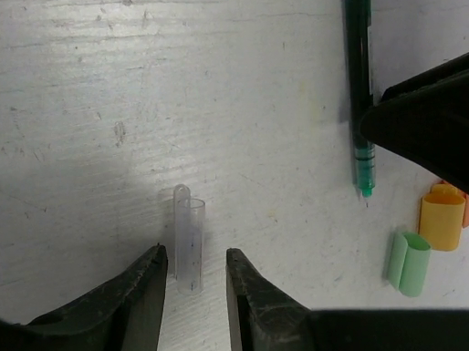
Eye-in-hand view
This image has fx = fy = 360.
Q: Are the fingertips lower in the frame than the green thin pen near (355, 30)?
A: yes
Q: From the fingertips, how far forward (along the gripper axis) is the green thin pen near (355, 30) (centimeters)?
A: 8
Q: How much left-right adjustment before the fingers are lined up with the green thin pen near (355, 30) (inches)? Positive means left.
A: -3
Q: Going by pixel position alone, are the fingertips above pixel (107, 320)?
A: yes
